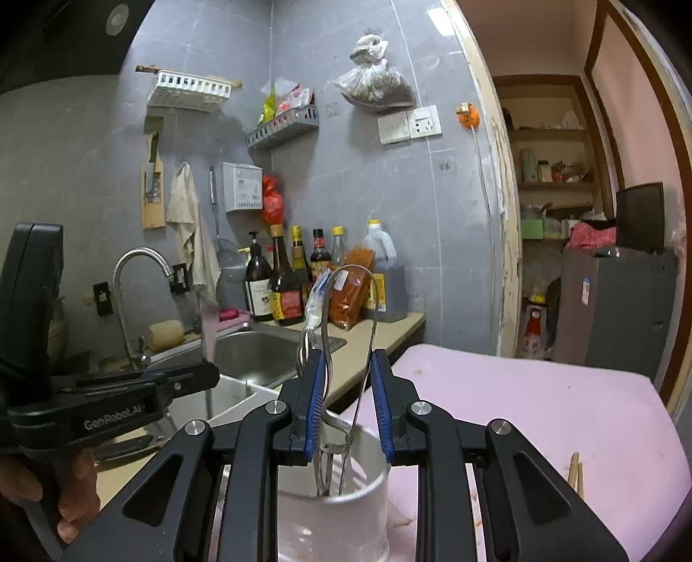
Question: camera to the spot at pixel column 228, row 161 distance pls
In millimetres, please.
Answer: 748

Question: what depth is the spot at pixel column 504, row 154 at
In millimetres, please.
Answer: 489

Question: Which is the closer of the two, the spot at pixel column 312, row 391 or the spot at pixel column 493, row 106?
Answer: spot at pixel column 312, row 391

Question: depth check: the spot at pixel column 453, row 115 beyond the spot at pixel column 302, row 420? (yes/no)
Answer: yes

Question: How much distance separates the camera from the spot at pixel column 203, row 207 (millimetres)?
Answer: 697

